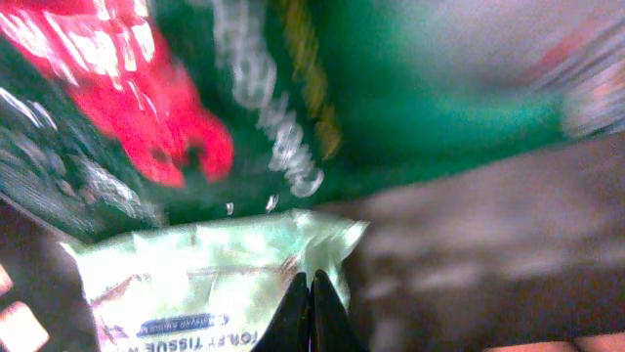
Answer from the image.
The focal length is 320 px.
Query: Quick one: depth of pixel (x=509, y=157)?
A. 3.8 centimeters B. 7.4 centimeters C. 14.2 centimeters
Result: C
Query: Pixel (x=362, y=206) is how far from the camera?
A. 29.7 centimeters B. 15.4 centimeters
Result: B
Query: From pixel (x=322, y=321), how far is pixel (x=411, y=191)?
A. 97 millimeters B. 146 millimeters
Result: A
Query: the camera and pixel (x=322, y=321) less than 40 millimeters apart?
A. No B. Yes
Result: A
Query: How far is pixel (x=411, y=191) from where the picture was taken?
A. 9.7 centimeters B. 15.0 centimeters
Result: B
